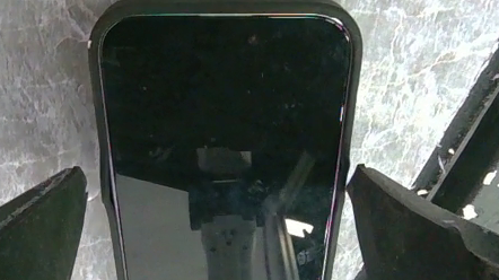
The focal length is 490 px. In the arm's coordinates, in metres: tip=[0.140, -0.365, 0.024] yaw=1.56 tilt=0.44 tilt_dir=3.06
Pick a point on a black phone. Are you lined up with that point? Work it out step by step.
Black phone: at (227, 70)
Going straight down, the gripper lands at: (217, 172)
Error right in the image ≈ 0.003 m
Error up in the image ≈ 0.033 m
Image right, in the arm's axes = (cos(yaw), sin(yaw)) = (cos(1.56), sin(1.56)) = (0.011, 1.000)
Image up, in the arm's axes = (-sin(yaw), cos(yaw)) = (-1.000, 0.011)
Move = error right * image right + error up * image up = 0.003 * (0.011, 1.000) + 0.033 * (-1.000, 0.011) = (-0.033, 0.003) m
Goal = tip + move = (0.140, -0.365) + (-0.033, 0.003) = (0.107, -0.362) m
Distance to move = sqrt((-0.033)^2 + 0.003^2) = 0.033 m
Lined up (within 0.02 m)? 0.033 >= 0.02, so no
